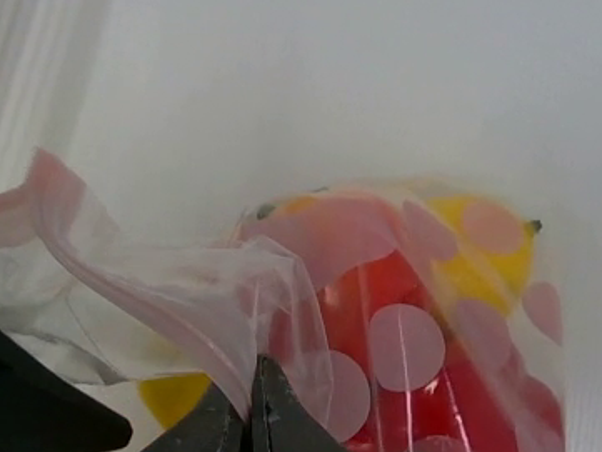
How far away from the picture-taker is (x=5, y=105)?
0.376 meters

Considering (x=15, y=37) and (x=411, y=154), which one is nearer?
(x=411, y=154)

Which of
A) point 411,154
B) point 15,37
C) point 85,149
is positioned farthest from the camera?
point 15,37

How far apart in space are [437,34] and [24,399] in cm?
27.3

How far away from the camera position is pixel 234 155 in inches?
13.81

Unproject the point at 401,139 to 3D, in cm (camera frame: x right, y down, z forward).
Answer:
(5.1, -4.4, 34.3)

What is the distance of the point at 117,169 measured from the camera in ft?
1.171

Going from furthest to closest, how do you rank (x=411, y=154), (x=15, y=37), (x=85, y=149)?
(x=15, y=37) > (x=85, y=149) > (x=411, y=154)

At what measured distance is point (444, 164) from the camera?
0.336 m

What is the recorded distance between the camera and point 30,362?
19.4cm

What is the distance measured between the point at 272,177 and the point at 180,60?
89 millimetres

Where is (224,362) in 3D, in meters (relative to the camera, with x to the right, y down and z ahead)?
(-0.015, 0.027, 0.125)

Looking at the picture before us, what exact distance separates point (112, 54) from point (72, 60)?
2.4 centimetres

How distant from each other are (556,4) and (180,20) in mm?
201

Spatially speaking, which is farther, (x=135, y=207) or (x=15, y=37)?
(x=15, y=37)

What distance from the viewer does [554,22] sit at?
35.1cm

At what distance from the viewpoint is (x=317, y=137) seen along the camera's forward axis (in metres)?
0.348

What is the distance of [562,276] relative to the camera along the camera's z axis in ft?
1.031

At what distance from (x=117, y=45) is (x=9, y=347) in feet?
0.776

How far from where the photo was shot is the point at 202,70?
1.204 feet

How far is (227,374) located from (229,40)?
0.281m

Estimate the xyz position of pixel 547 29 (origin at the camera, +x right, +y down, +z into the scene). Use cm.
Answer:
(12.6, -10.0, 35.0)
